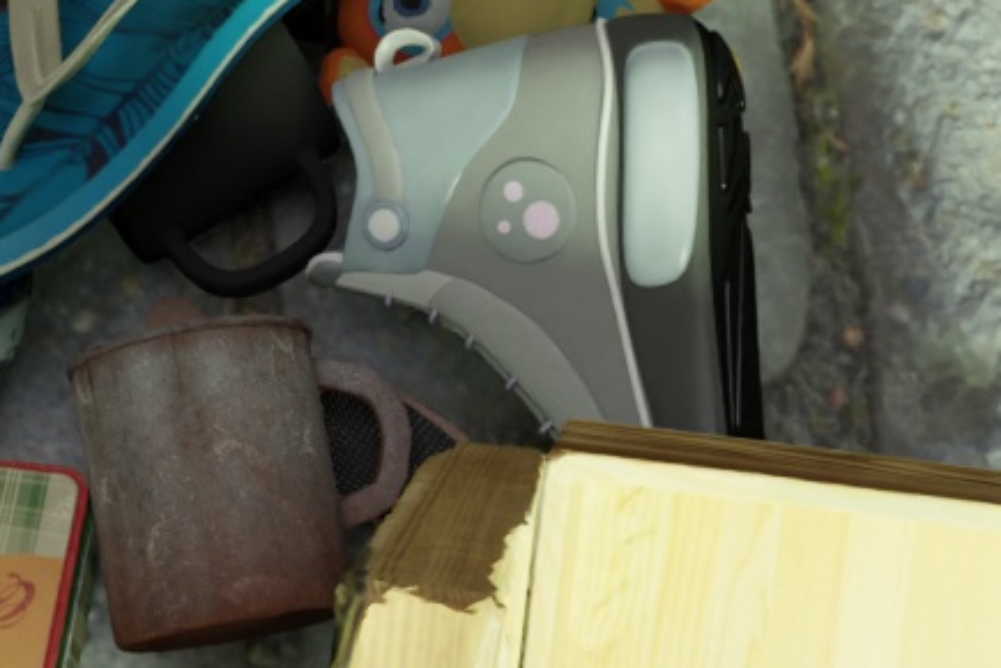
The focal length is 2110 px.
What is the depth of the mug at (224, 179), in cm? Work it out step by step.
Edge pixels: (305, 56), (135, 256)
Physical size ~ 10.0 cm
Size in the image = sqrt((305 - 135)**2 + (256 - 56)**2) = 262 px
Depth = focal length * physical size / size in the image = 2110 * 10.0 / 262 = 80.5 cm
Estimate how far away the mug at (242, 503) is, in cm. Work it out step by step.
Edge pixels: (83, 449), (413, 449)
Physical size ~ 11.9 cm
Size in the image = 413 - 83 = 330 px
Depth = focal length * physical size / size in the image = 2110 * 11.9 / 330 = 76.1 cm
